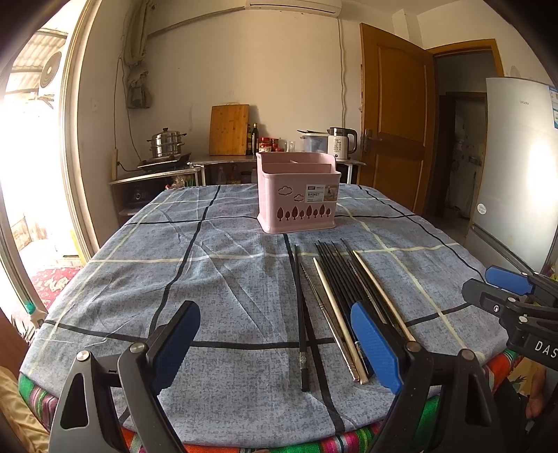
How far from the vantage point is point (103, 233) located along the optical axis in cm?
115.6

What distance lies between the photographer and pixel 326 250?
1.105ft

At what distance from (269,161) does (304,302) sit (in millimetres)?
295

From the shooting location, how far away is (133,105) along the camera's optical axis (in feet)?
3.964

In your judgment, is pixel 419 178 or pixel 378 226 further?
pixel 419 178

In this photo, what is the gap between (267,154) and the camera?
40.7 centimetres

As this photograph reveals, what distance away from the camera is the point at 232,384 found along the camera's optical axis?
5.70 inches

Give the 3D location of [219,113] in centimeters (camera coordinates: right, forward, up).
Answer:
(-45.9, 145.7, 105.4)

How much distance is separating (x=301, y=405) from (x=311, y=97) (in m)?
1.941

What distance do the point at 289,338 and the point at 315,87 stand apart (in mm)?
1912

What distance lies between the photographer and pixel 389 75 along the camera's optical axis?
109.6 centimetres

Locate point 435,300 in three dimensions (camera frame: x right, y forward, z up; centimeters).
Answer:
(21.2, 22.0, -7.5)

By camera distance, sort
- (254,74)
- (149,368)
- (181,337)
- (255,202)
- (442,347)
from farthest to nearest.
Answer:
(254,74)
(255,202)
(442,347)
(181,337)
(149,368)

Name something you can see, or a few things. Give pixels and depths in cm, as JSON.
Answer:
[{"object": "counter", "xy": [216, 279], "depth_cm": 26.5}]

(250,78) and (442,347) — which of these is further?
(250,78)

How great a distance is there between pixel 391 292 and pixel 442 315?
0.079 meters

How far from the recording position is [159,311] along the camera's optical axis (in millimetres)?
209

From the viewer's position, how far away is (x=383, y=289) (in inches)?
9.89
